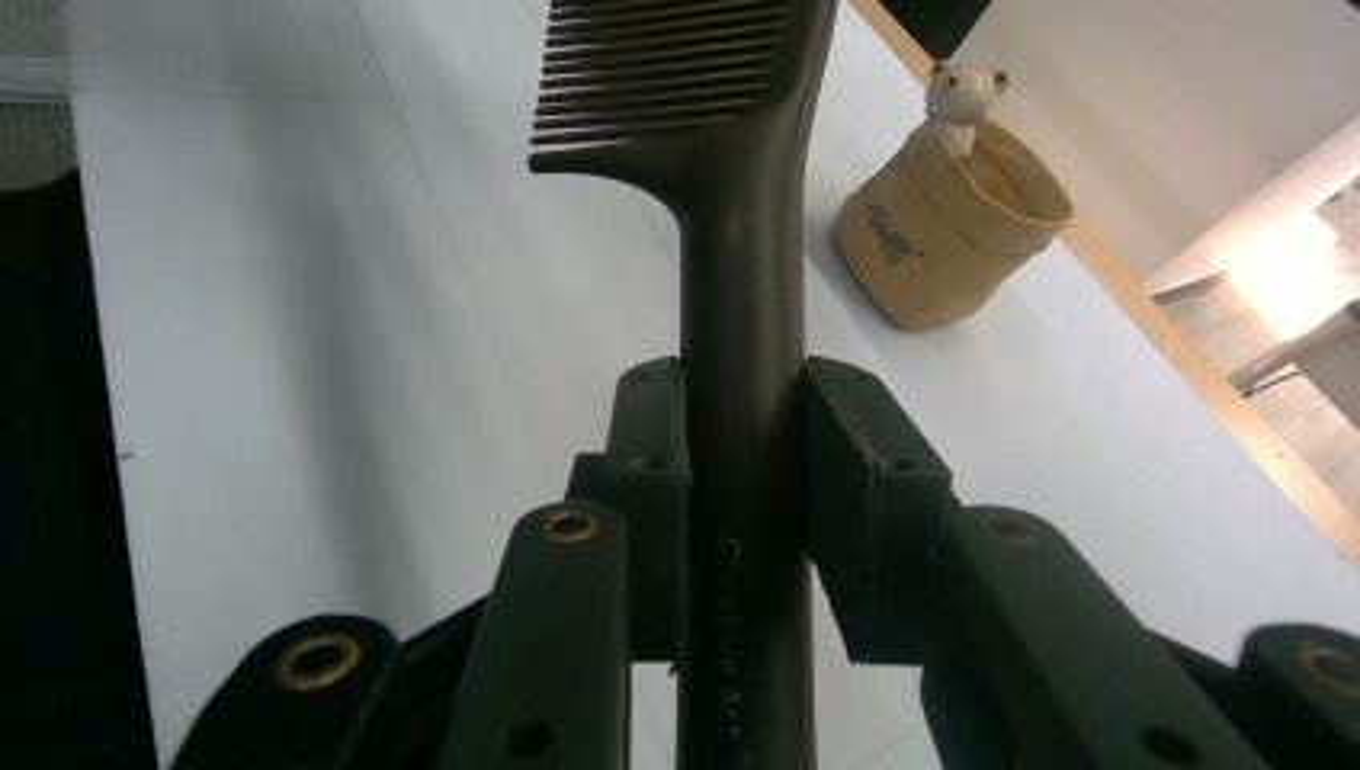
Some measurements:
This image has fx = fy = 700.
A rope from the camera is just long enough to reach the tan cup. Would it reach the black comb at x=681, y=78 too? Yes.
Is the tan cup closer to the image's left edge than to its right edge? No.
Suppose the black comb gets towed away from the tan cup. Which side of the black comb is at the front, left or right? Left.
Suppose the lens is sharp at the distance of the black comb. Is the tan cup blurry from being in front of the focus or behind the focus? Behind the focus.
